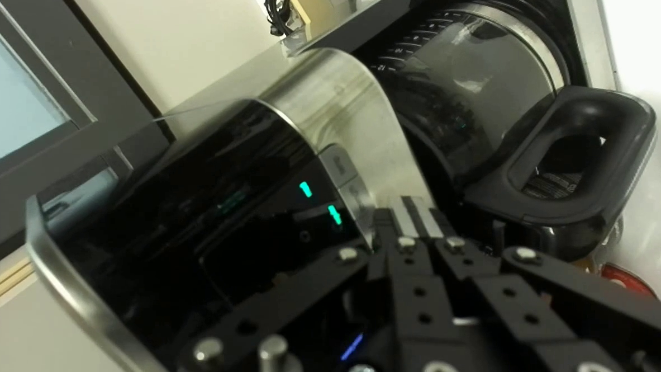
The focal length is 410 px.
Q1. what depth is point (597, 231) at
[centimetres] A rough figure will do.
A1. roughly 20 cm

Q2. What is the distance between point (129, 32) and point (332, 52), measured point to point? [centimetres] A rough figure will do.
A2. roughly 36 cm

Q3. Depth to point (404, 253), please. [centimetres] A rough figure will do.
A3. roughly 13 cm

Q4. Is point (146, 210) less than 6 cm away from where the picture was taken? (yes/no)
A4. no

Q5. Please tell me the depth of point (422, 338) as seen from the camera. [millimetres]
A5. roughly 82 mm

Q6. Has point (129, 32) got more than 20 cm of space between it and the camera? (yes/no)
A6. yes

